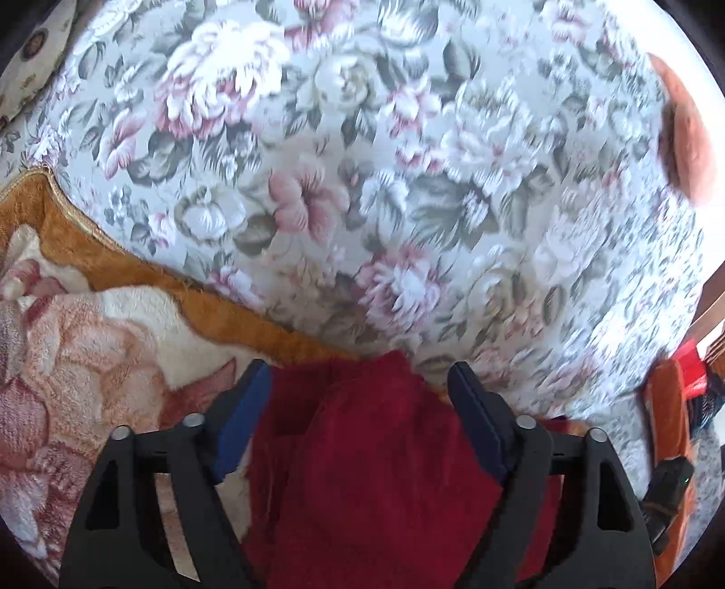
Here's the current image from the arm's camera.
Query: Which has the larger depth value, the point at (268,96) or the point at (465,283)?
Result: the point at (465,283)
Query: Compare the depth of the point at (173,238) and the point at (132,404). Which is farther?
Result: the point at (173,238)
Query: What is the direct line distance between the point at (132,404) and the point at (468,161)?
Result: ~335 mm
Query: Does the gap between the lens and the point at (486,207) exceed 400 mm? Yes or no?
Result: no
Query: what is distance of the point at (400,219) to the camera
Result: ~218 mm
